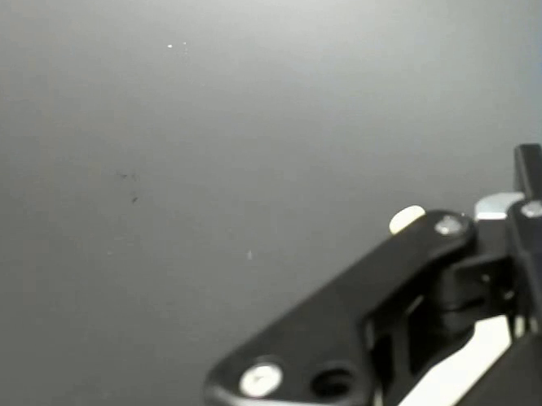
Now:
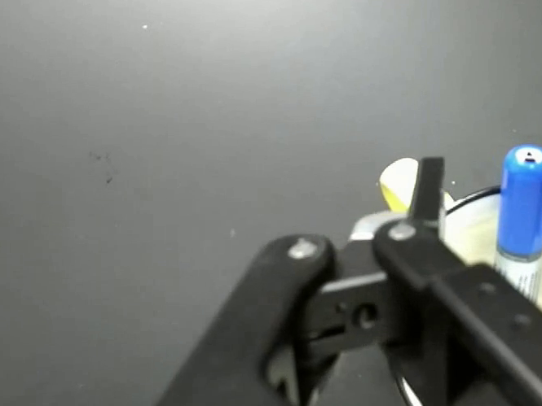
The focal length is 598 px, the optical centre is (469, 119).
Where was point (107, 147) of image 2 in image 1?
[133, 167]
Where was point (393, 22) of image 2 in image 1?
[415, 47]
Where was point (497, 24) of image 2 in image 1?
[520, 51]
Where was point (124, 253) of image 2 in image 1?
[149, 273]
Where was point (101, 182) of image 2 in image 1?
[128, 202]
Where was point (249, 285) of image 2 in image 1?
on the gripper
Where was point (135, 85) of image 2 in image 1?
[161, 105]
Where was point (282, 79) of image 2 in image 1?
[304, 103]
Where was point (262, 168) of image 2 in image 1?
[282, 194]
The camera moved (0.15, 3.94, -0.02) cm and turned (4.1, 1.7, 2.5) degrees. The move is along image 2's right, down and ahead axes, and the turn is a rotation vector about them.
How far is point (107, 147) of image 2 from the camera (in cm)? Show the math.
Match in image 1: (133, 167)
Lens distortion: small
Without the rotation = (133, 167) rotated by (-4.1, -1.7, -2.5) degrees = (109, 227)
Parallax in y = 227 − 147 = 80 px
Pixels from centre = 227 − 119 = 108 px
Depth = (focal length × move down − pixels from centre × move ahead) / parallax = (598 × 3.94 − 108 × (-0.02)) / 80 = (2356.12 − (-2.16)) / 80 = 2358.28 / 80 = 29.5 cm
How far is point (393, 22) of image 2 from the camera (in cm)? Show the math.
Match in image 1: (415, 47)
Lens distortion: small
Without the rotation = (415, 47) rotated by (-4.1, -1.7, -2.5) degrees = (395, 93)
Parallax in y = 93 − 22 = 71 px
Pixels from centre = 93 − 119 = -26 px
Depth = (focal length × move down − pixels from centre × move ahead) / parallax = (598 × 3.94 − (-26) × (-0.02)) / 71 = (2356.12 − 0.52) / 71 = 2355.6 / 71 = 33.2 cm
